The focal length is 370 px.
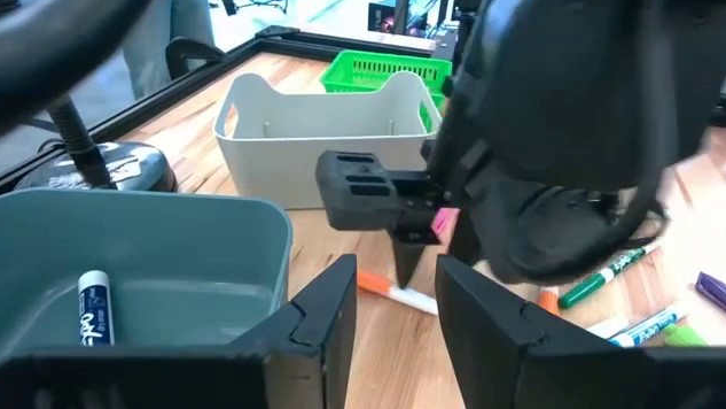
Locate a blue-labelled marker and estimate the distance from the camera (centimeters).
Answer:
(93, 308), 24.2 centimeters

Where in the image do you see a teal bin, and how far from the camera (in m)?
(134, 262), 0.274 m

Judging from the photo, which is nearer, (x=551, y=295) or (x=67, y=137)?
(x=551, y=295)

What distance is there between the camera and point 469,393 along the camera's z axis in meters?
0.082

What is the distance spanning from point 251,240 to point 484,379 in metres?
0.209

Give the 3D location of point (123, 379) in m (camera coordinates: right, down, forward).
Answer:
(-0.023, 0.017, 0.036)

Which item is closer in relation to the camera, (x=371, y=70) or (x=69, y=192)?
(x=69, y=192)

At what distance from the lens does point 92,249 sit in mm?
268

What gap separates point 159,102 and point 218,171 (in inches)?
7.20

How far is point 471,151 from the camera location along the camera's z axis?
188 mm

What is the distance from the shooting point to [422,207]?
0.216 m

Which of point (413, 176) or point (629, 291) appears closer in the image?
point (413, 176)

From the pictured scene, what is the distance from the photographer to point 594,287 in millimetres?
283

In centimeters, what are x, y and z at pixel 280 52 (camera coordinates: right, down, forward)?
(-14.7, -27.1, 66.5)

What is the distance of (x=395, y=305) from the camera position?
0.906 feet

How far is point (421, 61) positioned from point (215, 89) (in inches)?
11.96

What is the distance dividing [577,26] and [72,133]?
0.402m

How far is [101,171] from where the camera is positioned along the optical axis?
1.132 ft

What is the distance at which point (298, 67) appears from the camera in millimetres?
622
